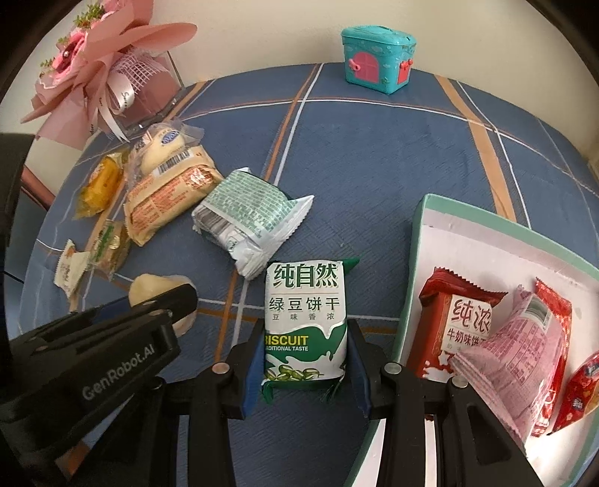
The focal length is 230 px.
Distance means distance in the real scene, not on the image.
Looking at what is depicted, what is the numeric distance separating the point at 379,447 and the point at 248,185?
0.189 m

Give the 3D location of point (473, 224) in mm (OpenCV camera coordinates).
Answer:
(115, -27, 124)

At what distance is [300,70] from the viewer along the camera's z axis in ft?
0.879

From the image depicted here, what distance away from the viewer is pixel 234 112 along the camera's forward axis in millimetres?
229

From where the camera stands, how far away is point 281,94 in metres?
0.231

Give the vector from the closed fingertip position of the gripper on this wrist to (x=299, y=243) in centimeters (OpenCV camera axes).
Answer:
(-0.4, -5.0, 2.6)

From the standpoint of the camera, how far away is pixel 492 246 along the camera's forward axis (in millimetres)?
129

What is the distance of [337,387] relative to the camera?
4.40 inches

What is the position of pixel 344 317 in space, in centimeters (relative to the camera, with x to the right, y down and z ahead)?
(2.0, 2.6, 10.7)

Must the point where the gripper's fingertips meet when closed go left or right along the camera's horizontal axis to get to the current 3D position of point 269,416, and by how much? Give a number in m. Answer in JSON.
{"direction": "left", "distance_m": 0.022}

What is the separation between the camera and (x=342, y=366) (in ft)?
0.323

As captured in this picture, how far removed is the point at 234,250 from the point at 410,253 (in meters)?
0.108

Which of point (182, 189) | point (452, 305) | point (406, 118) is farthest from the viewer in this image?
point (406, 118)

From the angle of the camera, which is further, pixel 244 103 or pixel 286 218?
pixel 244 103

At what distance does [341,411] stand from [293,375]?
4.5 cm

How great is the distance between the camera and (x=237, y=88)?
266mm

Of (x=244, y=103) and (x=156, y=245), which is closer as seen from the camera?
(x=156, y=245)

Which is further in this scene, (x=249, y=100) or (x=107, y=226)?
(x=249, y=100)

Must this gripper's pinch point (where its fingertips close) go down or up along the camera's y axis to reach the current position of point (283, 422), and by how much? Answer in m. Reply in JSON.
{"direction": "down", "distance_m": 0.058}

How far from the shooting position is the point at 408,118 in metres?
0.189

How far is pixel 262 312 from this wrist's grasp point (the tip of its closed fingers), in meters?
0.030

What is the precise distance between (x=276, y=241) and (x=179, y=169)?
0.104m

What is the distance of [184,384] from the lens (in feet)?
0.227

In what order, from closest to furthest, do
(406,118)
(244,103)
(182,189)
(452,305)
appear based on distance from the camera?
(452,305) → (182,189) → (406,118) → (244,103)

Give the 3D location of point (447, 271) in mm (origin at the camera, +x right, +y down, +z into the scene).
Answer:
(75, 4, 103)

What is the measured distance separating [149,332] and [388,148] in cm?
21.0

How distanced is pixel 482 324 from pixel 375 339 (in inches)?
2.52
